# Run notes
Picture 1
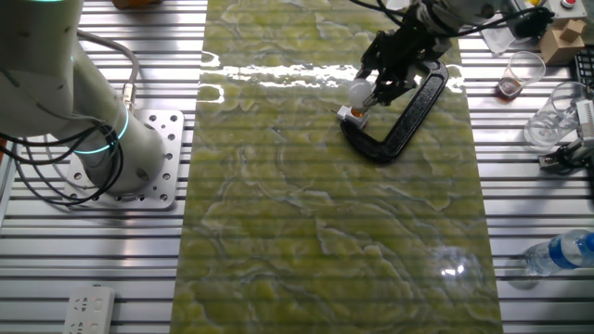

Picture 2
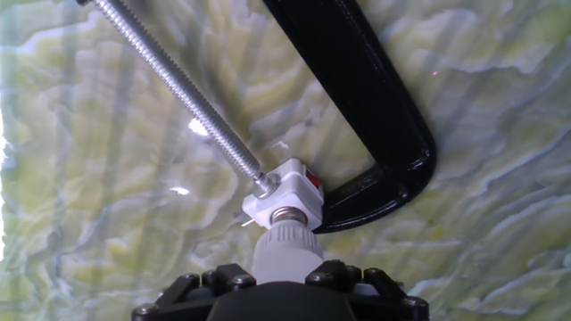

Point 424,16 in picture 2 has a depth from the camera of 257mm.
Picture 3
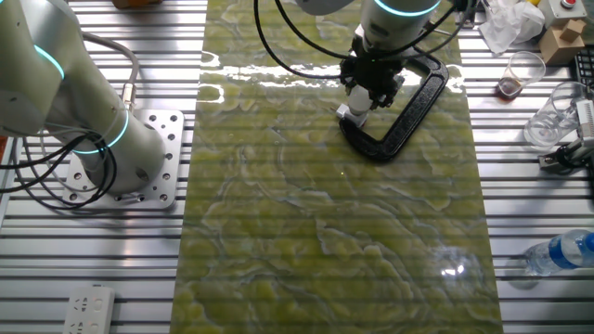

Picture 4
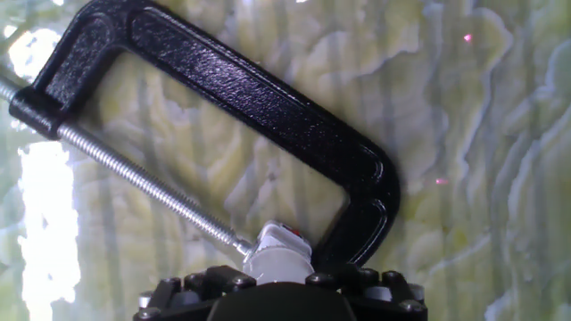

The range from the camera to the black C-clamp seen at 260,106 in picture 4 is 321mm.
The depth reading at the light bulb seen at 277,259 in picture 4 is 217mm.
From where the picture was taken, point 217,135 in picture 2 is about 282mm away.
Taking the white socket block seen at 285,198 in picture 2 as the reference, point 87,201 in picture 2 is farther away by 61mm.
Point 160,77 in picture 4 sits 330mm from the camera.
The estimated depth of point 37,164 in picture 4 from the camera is 332mm.
